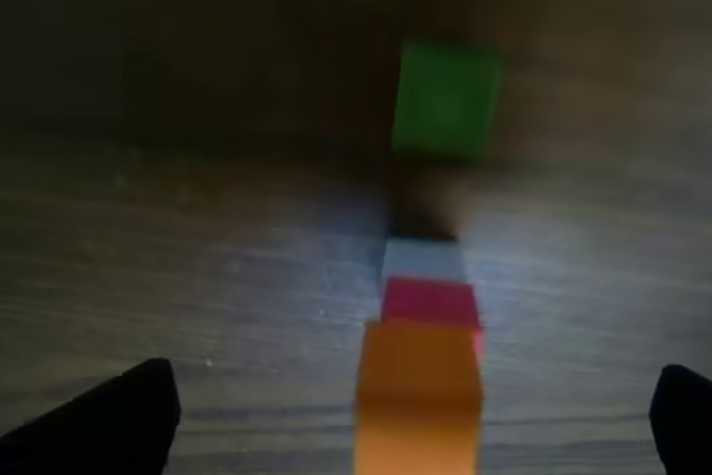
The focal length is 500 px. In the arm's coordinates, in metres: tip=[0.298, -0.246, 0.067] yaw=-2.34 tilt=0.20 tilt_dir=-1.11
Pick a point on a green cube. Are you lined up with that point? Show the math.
Green cube: pixel (448, 98)
Going straight down, the gripper lands at: (409, 379)
Offset right in the picture ≈ 0.010 m
Offset up in the picture ≈ 0.053 m
Picture right, in the arm's axes = (cos(yaw), sin(yaw)) = (cos(-2.34), sin(-2.34)) = (-0.696, -0.718)
Picture up, in the arm's axes = (-sin(yaw), cos(yaw)) = (0.718, -0.696)
Move = offset right × picture right + offset up × picture up = 0.010 × (-0.696, -0.718) + 0.053 × (0.718, -0.696) = (0.031, -0.044) m
Target = tip + move = (0.298, -0.246) + (0.031, -0.044) = (0.329, -0.290) m
Distance to move = √(0.031² + (-0.044)²) = 0.054 m
Lined up (within 0.02 m)? 0.054 ≥ 0.02, so no
